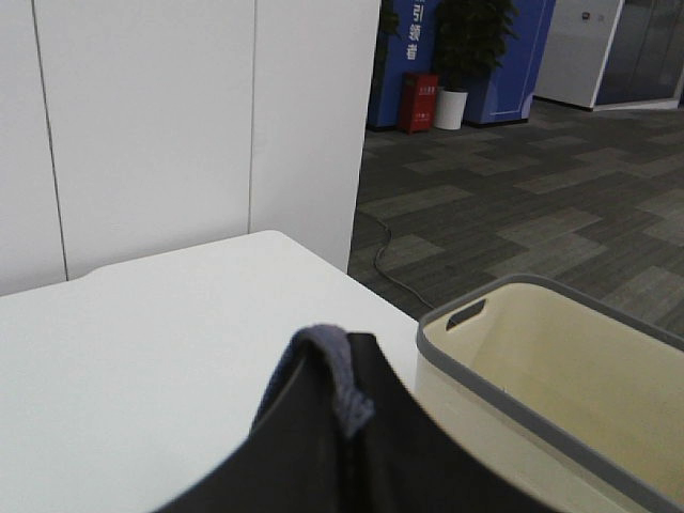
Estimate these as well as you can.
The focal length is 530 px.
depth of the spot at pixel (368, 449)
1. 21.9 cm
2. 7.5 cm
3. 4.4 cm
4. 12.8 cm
2
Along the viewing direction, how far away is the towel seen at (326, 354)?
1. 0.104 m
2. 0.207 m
1
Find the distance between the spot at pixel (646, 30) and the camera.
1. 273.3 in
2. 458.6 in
1
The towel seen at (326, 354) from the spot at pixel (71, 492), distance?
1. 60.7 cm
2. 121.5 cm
1
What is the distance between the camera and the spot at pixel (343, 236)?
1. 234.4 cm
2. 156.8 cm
2
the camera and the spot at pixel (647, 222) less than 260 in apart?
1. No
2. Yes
2
